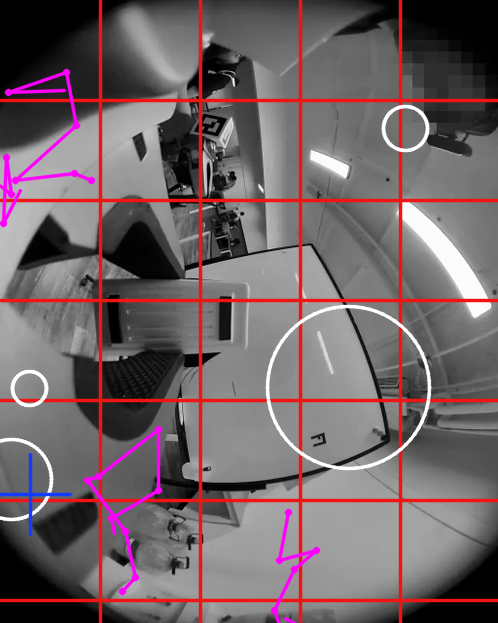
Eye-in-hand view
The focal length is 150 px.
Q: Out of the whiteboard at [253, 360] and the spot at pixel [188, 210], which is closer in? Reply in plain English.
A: Looks like the whiteboard at [253, 360].
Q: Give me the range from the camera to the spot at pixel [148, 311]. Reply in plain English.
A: The camera is 3.5 in from the spot at pixel [148, 311].
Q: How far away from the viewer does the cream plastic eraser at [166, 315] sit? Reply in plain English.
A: The depth is 3.6 in.
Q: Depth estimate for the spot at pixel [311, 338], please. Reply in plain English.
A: 25.6 in, roughly.
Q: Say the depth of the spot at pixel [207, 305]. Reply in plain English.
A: 3.7 in from the camera.
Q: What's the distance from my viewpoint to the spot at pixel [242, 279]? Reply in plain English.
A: 33.1 in, roughly.
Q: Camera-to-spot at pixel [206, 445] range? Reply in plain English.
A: Approximately 19.1 in.
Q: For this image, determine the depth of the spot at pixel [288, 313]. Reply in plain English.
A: Looks like 28.2 in.
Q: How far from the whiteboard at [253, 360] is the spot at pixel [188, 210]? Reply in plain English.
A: Looks like 167.4 in.
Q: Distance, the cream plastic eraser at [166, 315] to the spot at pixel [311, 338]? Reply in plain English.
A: I get 26.1 in.
